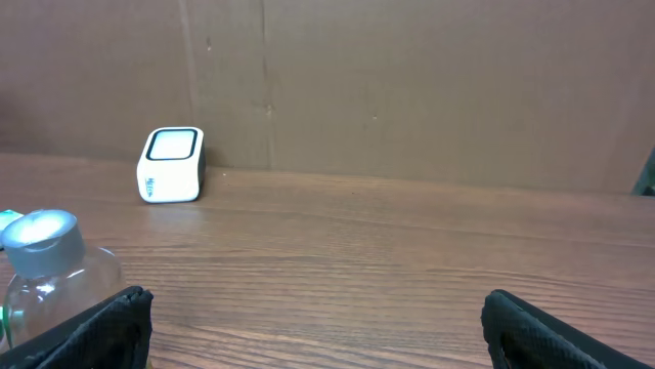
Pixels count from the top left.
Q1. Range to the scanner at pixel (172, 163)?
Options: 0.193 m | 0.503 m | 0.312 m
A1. 0.503 m

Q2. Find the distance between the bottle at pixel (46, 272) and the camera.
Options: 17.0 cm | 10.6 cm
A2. 17.0 cm

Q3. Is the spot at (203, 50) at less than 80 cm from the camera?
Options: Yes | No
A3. Yes

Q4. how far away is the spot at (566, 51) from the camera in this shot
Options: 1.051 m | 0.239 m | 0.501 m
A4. 0.501 m

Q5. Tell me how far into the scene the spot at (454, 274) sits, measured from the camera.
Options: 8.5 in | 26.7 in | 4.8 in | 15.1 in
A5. 15.1 in

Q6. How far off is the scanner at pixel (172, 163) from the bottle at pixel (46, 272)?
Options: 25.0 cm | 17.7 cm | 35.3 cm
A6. 35.3 cm

